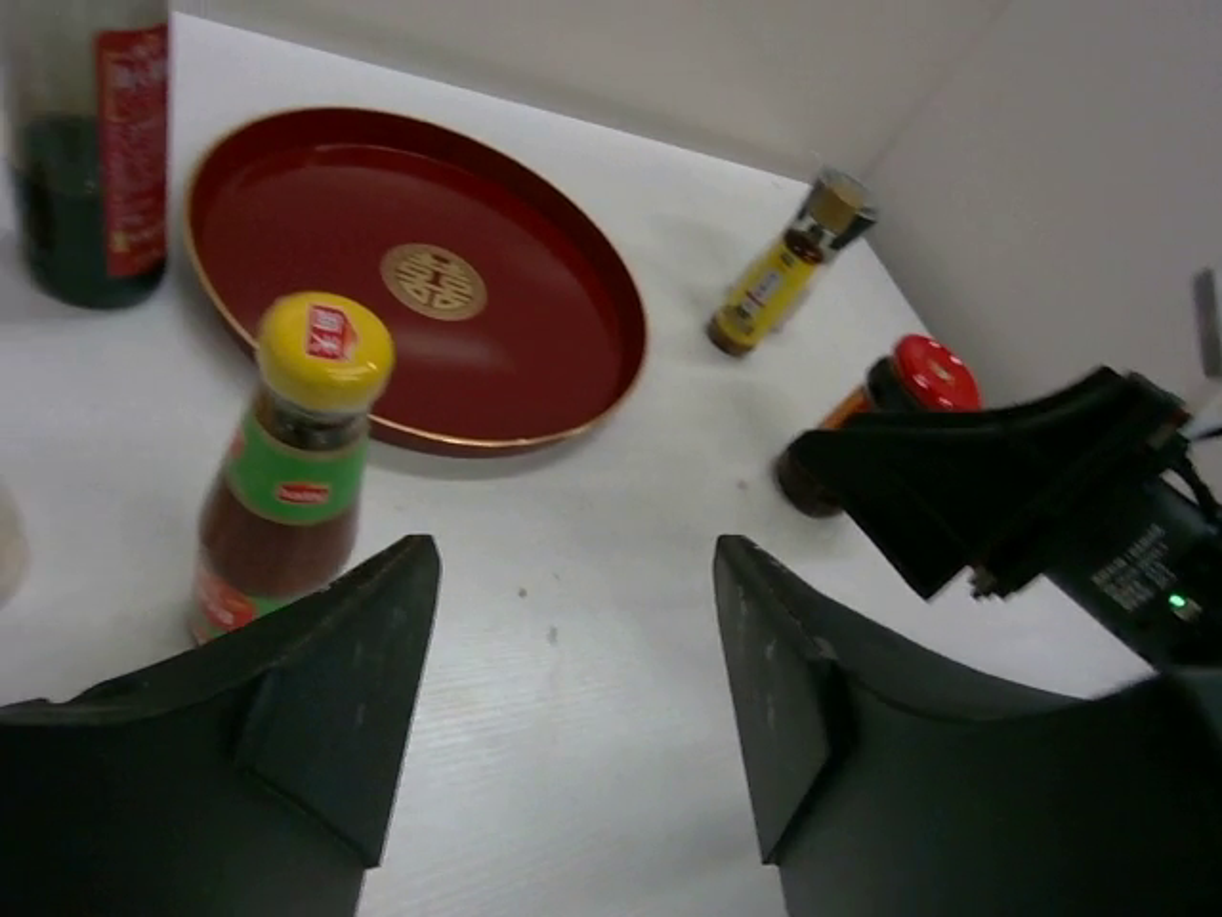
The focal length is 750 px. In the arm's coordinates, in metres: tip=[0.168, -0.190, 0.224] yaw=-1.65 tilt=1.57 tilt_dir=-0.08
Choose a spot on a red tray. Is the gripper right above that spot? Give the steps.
Red tray: pixel (503, 295)
Spot straight below the gripper: (344, 816)
Gap right in the image ~ 0.035 m
Gap up in the image ~ 0.342 m
Image right, in the arm's axes = (cos(yaw), sin(yaw)) = (cos(-1.65), sin(-1.65)) = (-0.079, -0.997)
Image up, in the arm's axes = (-sin(yaw), cos(yaw)) = (0.997, -0.079)
Move = gap right * image right + gap up * image up = 0.035 * (-0.079, -0.997) + 0.342 * (0.997, -0.079) = (0.338, -0.062) m
Goal = tip + move = (0.168, -0.190) + (0.338, -0.062) = (0.506, -0.252) m
Distance to move = sqrt(0.338**2 + (-0.062)**2) = 0.344 m
Lined up (within 0.02 m)? 0.344 >= 0.02, so no
